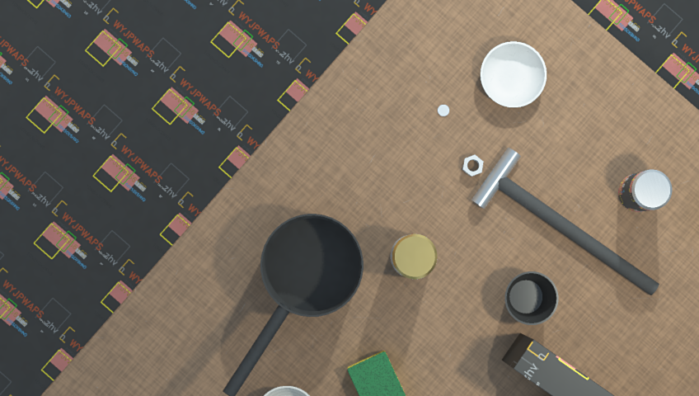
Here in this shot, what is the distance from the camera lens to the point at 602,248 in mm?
2352

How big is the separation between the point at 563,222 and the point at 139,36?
3.869 ft

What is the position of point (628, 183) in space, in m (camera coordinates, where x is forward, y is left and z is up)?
(2.299, -0.463, 0.024)

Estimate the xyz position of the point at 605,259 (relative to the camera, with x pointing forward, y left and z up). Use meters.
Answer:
(2.352, -0.434, -0.104)

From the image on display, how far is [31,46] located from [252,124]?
0.522m

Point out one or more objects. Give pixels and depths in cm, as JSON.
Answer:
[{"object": "pot", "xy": [303, 277], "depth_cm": 237.0}, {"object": "nut", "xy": [467, 170], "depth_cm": 236.4}]

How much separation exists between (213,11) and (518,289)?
1095 mm

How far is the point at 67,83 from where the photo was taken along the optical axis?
3.084m

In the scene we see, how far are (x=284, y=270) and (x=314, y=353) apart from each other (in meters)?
0.151

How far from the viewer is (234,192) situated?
2380 mm

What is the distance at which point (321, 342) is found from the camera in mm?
2370

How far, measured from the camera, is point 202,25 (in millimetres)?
3089

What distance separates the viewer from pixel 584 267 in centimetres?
237.5

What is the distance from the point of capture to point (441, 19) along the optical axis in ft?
7.846

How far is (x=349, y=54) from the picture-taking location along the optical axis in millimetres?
2389
